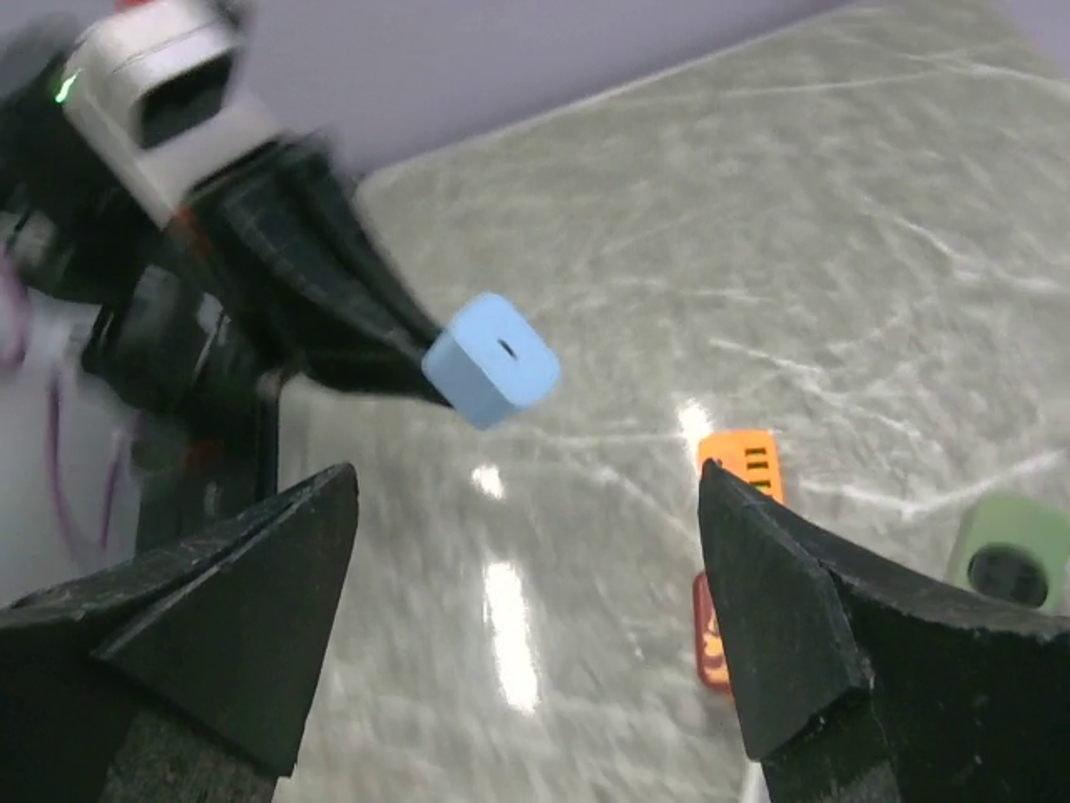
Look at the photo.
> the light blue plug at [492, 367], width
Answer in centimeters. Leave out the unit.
4.5
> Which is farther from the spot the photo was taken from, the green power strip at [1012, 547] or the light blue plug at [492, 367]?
green power strip
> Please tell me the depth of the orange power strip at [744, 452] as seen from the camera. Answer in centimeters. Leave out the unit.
41.6
